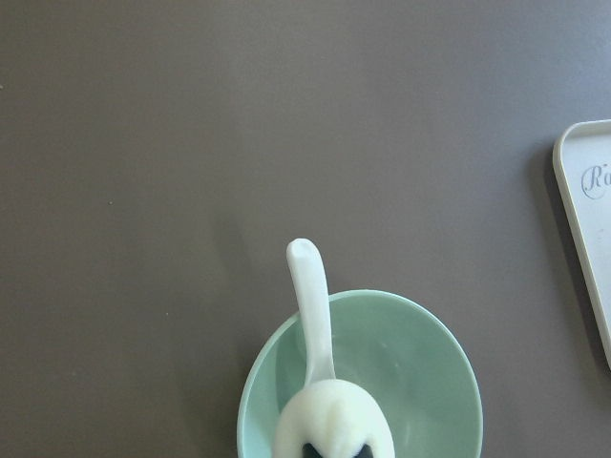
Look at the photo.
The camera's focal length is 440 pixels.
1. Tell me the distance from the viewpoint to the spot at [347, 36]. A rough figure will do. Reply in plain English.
The camera sees the spot at [347, 36] at a depth of 33 cm.
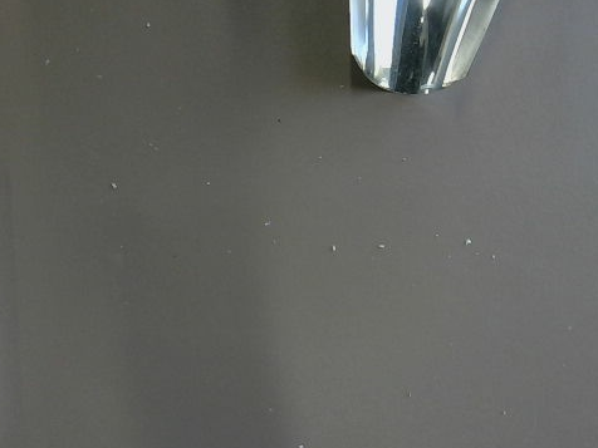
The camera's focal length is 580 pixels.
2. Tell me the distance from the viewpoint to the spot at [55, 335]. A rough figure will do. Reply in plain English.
The camera sees the spot at [55, 335] at a depth of 36 cm.
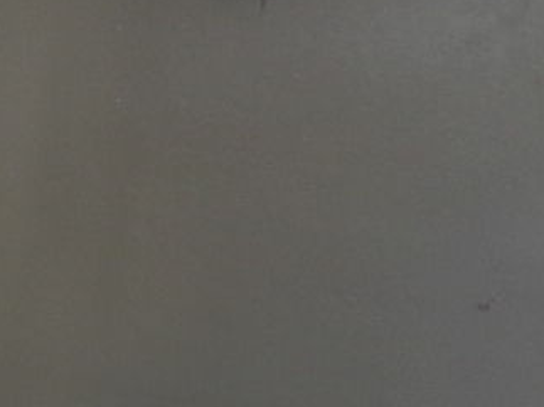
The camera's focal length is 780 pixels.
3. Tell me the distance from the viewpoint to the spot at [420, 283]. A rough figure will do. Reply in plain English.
The camera sees the spot at [420, 283] at a depth of 33 cm.
